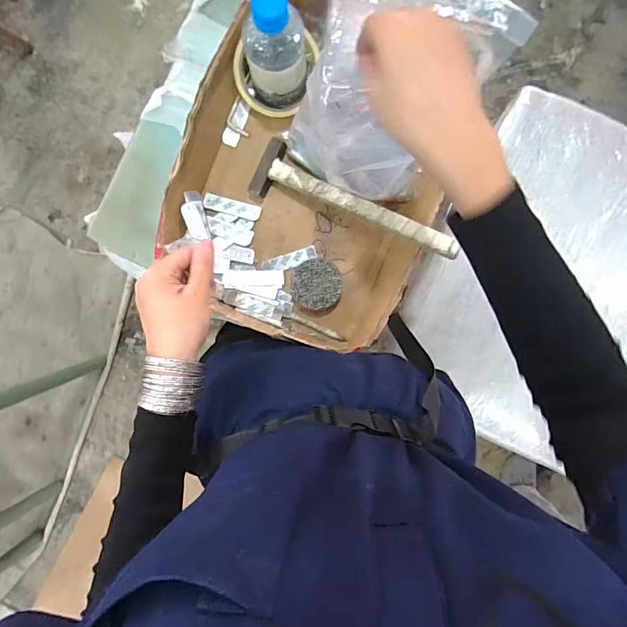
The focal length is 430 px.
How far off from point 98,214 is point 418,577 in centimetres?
47.8

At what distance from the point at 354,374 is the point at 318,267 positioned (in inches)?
5.87

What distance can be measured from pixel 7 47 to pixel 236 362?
1.408 meters

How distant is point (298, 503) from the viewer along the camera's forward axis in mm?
211

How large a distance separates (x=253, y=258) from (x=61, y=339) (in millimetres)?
1111

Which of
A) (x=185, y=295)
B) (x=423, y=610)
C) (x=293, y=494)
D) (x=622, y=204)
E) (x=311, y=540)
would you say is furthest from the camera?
(x=622, y=204)

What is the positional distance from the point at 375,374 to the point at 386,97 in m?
0.229

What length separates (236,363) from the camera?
44.6 cm

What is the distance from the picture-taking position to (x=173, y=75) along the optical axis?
494mm

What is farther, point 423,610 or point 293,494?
point 293,494

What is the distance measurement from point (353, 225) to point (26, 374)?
1272 millimetres

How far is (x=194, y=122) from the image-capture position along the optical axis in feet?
1.471

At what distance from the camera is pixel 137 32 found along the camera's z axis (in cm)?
126.5

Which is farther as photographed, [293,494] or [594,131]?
[594,131]

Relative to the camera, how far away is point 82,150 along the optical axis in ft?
4.269

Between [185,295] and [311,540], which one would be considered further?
[185,295]

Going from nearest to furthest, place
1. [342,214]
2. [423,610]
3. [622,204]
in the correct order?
1. [423,610]
2. [342,214]
3. [622,204]

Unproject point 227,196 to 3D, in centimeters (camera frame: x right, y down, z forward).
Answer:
(-9.9, -13.6, 50.1)

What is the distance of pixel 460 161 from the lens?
26.3cm

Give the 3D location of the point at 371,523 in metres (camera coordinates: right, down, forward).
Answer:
(0.027, 0.097, 0.200)

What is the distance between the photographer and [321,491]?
223 millimetres

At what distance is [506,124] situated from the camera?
0.668 m

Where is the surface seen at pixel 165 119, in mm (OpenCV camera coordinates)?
(-167, -218, 486)
